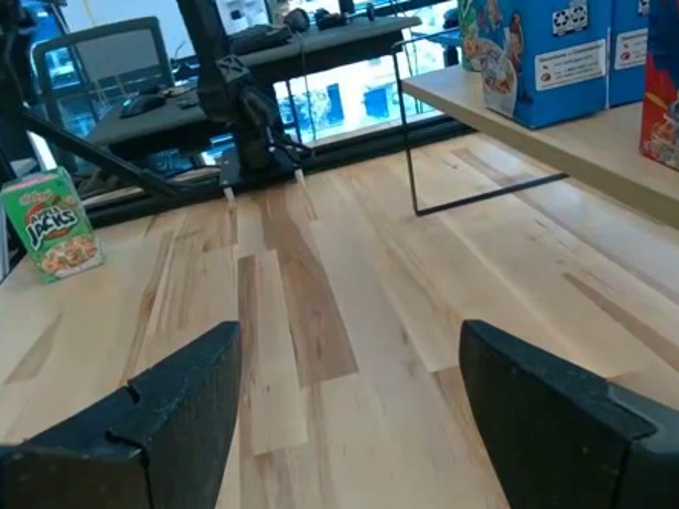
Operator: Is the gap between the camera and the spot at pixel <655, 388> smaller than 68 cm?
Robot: Yes.
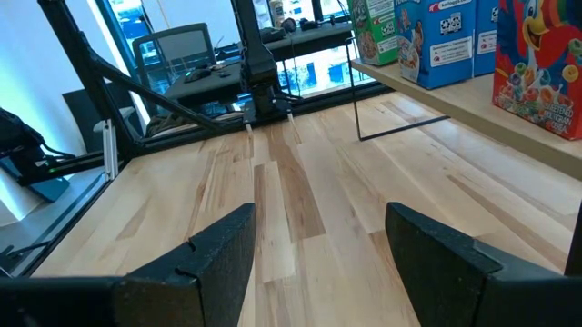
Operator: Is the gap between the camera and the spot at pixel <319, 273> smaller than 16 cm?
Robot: No.
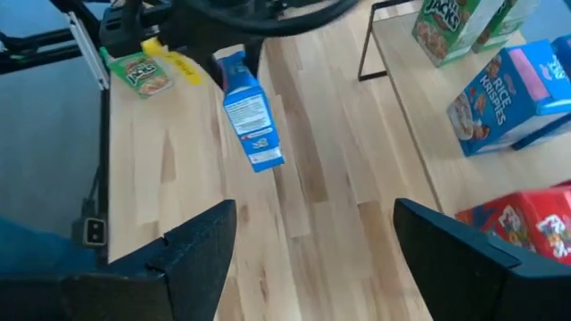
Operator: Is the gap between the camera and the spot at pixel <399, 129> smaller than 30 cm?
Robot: No.
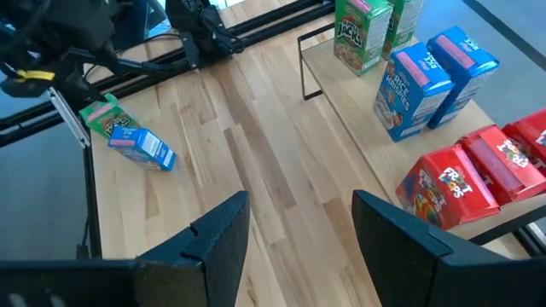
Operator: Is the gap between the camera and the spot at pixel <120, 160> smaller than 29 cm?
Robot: No.
